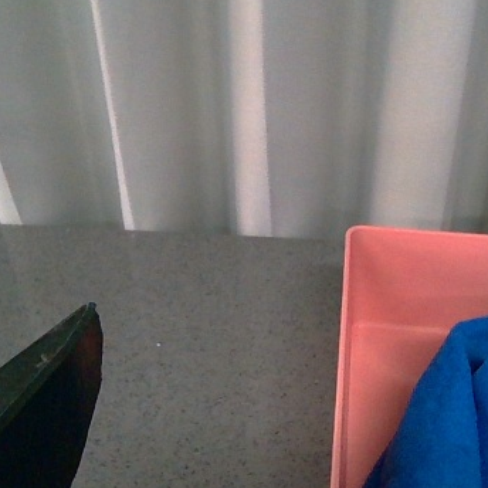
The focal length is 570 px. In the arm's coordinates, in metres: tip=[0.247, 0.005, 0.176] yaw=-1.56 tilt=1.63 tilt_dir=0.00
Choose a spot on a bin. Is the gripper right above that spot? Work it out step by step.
Bin: at (366, 318)
Going straight down, the gripper lands: below the picture
Offset right in the picture ≈ 0.066 m
Offset up in the picture ≈ 0.338 m
Picture right, in the arm's axes = (cos(yaw), sin(yaw)) = (cos(-1.56), sin(-1.56)) = (0.011, -1.000)
Picture up, in the arm's axes = (-sin(yaw), cos(yaw)) = (1.000, 0.011)
Move = offset right × picture right + offset up × picture up = 0.066 × (0.011, -1.000) + 0.338 × (1.000, 0.011) = (0.339, -0.062) m
Goal = tip + move = (0.247, 0.005) + (0.339, -0.062) = (0.586, -0.057) m
Distance to move = √(0.339² + (-0.062)²) = 0.345 m
Lined up (within 0.02 m)? 0.345 ≥ 0.02, so no
